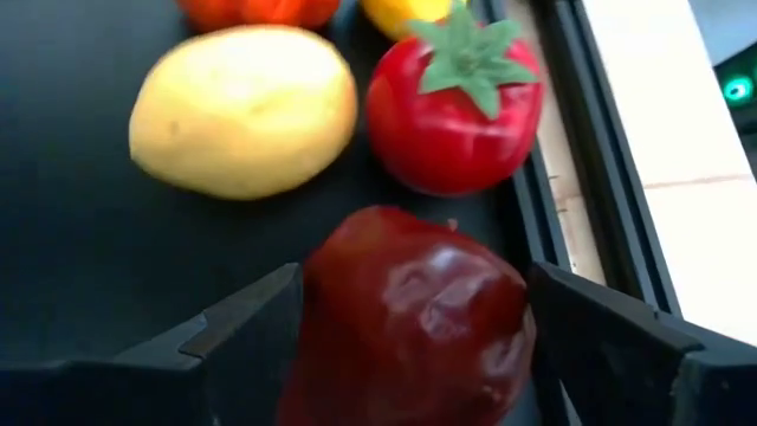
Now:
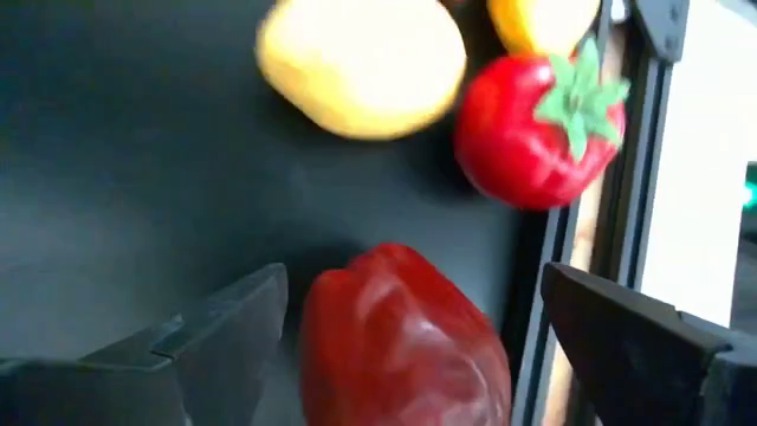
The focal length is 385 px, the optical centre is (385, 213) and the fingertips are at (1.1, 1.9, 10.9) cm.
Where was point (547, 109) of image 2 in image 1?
[436, 79]
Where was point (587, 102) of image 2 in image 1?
[479, 55]
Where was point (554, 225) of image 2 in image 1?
[526, 196]
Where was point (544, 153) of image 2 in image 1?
[460, 125]
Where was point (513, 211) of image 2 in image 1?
[478, 199]
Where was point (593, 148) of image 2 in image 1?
[512, 98]
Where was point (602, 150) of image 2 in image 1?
[525, 96]
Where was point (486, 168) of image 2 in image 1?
[414, 168]
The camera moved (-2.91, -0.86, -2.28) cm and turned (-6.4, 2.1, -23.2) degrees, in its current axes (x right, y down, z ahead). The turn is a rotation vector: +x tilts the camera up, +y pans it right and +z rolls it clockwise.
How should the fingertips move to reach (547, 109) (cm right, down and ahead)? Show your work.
Match in image 1: (436, 79)
Lens distortion: small
Without the rotation = (436, 79) rotated by (6.4, -2.1, 23.2) degrees = (483, 61)
Parallax in x = 483 − 547 = -64 px
Pixels from centre = 483 − 385 = 98 px
Depth = (focal length × move right − pixels from centre × move ahead) / parallax = (385 × (-2.91) − 98 × (-2.28)) / (-64) = (-1120.35 − (-223.44)) / (-64) = -896.91 / (-64) = 14.0 cm
Right of the camera = (x − centre x) × depth / focal length = (547 − 385) × 14.0 / 385 = 5.9 cm
Down from the camera = (y − centre y) × depth / focal length = (109 − 213) × 14.0 / 385 = -3.8 cm
From the fingertips = (right, down, depth) − fingertips = (5.9, -3.8, 14.0) − (1.1, 1.9, 10.9) = (4.8, -5.7, 3.1) cm
If I closed now, would that point be between the fingertips? no
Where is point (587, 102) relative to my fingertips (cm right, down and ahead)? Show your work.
Match in image 1: (479, 55)
Lens distortion: small
Without the rotation = (479, 55) rotated by (6.4, -2.1, 23.2) degrees = (534, 56)
Parallax in x = 534 − 587 = -53 px
Pixels from centre = 534 − 385 = 149 px
Depth = (focal length × move right − pixels from centre × move ahead) / parallax = (385 × (-2.91) − 149 × (-2.28)) / (-53) = (-1120.35 − (-339.72)) / (-53) = -780.63 / (-53) = 14.7 cm
Right of the camera = (x − centre x) × depth / focal length = (587 − 385) × 14.7 / 385 = 7.7 cm
Down from the camera = (y − centre y) × depth / focal length = (102 − 213) × 14.7 / 385 = -4.2 cm
From the fingertips = (right, down, depth) − fingertips = (7.7, -4.2, 14.7) − (1.1, 1.9, 10.9) = (6.6, -6.1, 3.8) cm
If I closed now, would that point be between the fingertips? no
